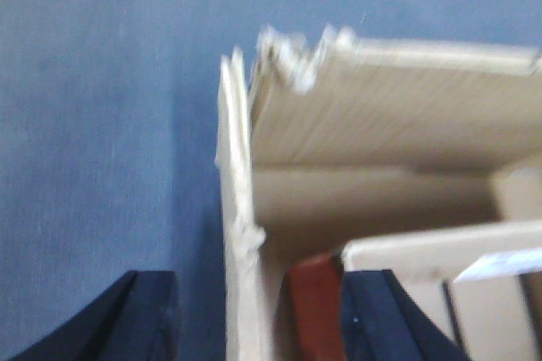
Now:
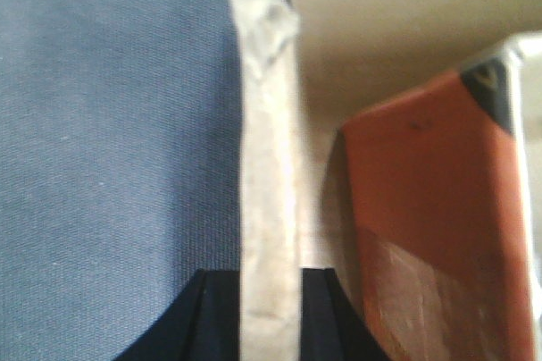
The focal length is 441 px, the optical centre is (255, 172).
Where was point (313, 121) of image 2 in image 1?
[270, 271]
